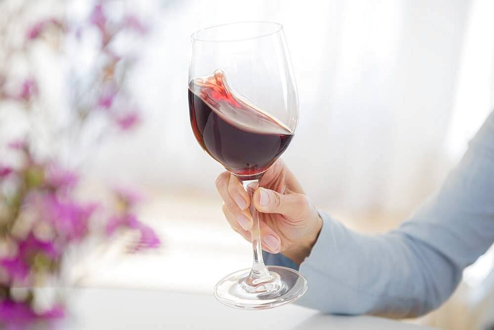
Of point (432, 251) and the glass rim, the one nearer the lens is the glass rim.
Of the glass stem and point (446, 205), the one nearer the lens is the glass stem.
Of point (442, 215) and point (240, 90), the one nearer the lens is point (240, 90).
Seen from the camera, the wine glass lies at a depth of 71 centimeters.
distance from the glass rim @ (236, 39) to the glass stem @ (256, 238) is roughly 17 centimeters
